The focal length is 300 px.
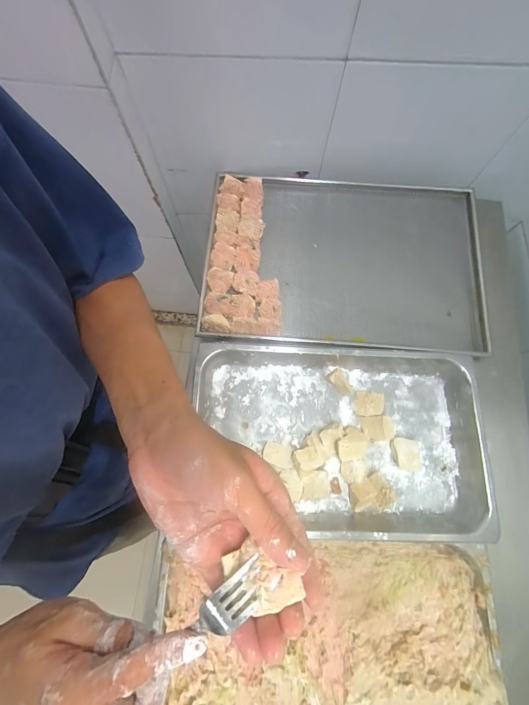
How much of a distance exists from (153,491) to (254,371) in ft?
1.37

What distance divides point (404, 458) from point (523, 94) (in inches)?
30.02

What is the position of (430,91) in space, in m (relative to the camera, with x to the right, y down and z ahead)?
(0.330, -0.520, 0.602)

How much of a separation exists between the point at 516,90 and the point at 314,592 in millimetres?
1005

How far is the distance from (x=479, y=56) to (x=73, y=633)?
36.54 inches

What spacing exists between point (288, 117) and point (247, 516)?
0.81m

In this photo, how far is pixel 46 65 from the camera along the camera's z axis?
1.578 feet

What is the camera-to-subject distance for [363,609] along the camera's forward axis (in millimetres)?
477

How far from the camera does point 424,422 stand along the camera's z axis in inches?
23.85

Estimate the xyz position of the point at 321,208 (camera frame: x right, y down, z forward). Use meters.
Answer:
(0.138, -0.351, 0.737)

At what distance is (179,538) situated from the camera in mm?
202

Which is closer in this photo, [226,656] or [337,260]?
[226,656]

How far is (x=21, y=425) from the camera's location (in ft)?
0.78

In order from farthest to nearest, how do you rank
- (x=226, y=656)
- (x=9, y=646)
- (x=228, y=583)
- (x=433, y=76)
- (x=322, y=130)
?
1. (x=322, y=130)
2. (x=433, y=76)
3. (x=226, y=656)
4. (x=9, y=646)
5. (x=228, y=583)

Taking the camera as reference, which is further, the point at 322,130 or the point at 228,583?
the point at 322,130

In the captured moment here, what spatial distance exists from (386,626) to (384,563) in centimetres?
8.9

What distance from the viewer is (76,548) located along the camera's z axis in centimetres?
42.5

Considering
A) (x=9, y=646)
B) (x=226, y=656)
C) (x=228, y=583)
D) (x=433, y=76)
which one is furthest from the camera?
(x=433, y=76)

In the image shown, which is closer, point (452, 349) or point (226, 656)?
point (226, 656)

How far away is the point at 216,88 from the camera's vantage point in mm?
612

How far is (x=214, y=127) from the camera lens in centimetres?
71.8

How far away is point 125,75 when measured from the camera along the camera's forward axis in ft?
1.87

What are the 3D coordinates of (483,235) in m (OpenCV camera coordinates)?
(0.598, -0.320, 0.827)
